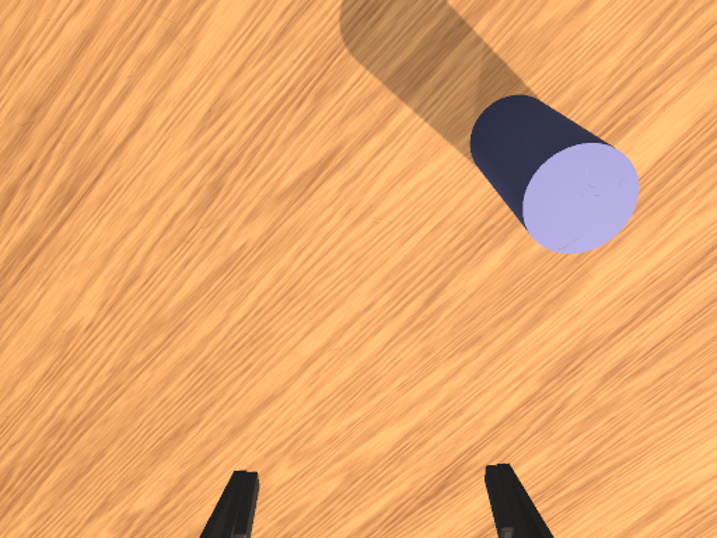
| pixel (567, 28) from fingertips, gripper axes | right 80 millimeters, up 62 millimeters, forward 167 millimeters |
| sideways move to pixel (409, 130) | right 19 millimeters |
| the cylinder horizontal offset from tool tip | right 58 millimeters |
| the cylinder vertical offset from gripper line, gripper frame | up 29 millimeters |
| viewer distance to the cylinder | 185 millimeters |
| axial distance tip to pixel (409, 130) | 163 millimeters |
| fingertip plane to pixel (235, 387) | 156 millimeters |
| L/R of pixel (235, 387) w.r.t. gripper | left |
